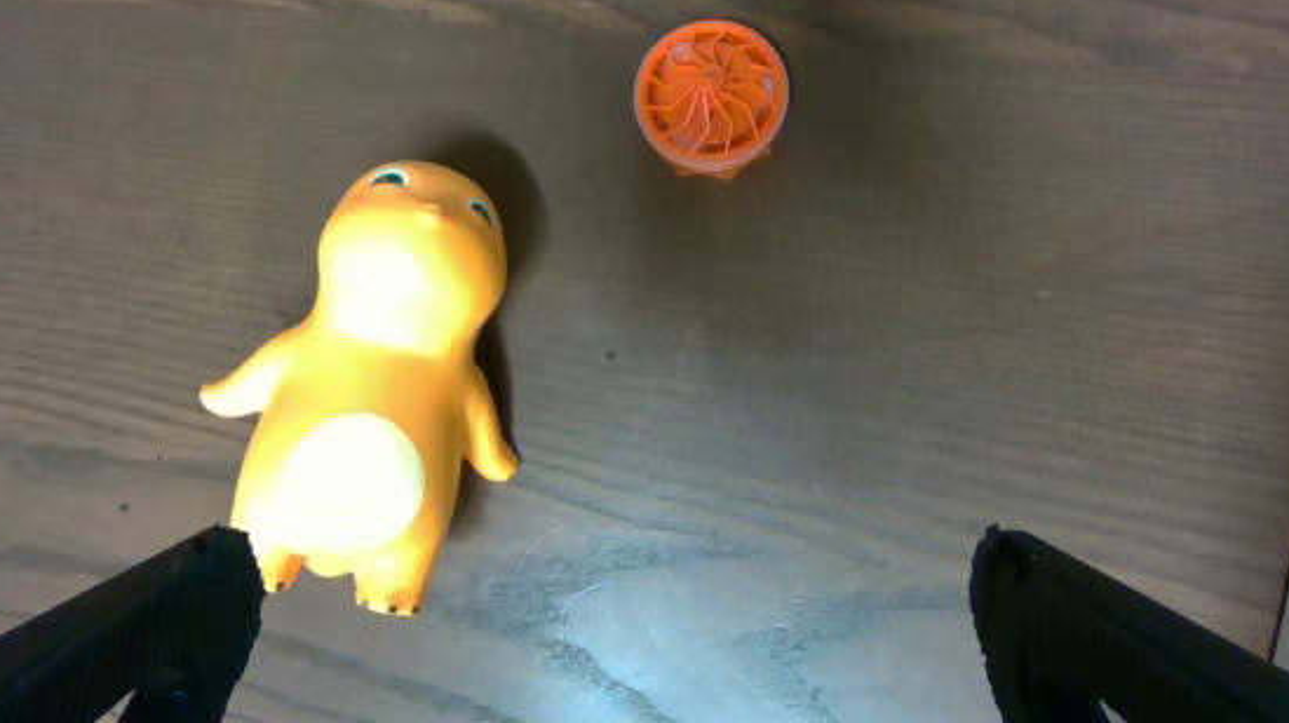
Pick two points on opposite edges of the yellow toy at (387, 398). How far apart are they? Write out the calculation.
Real size: about 8.8 cm
Opposite edges: (289, 330), (505, 481)
Size in pixels = sqrt((505 - 289)^2 + (481 - 330)^2) = 264 px
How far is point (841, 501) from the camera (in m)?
0.26
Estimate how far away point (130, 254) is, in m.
0.31
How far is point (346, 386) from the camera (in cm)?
22.6
